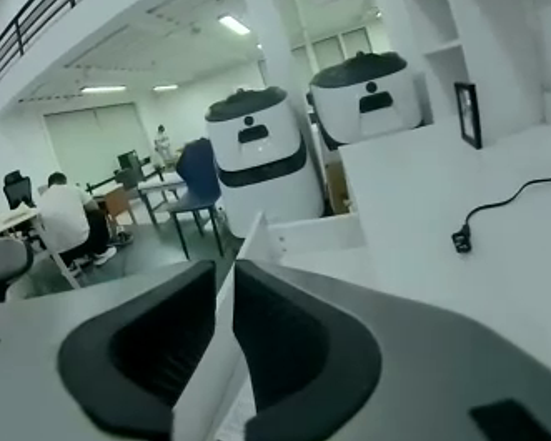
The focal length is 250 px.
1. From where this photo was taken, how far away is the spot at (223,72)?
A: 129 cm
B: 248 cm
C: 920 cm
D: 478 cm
D
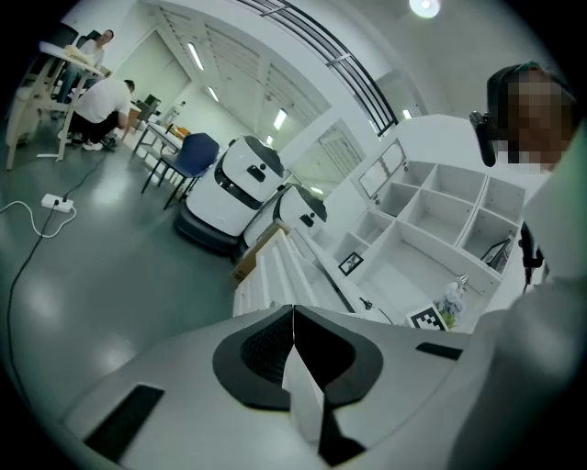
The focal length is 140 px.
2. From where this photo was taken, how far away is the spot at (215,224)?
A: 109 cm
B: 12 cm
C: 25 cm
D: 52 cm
A
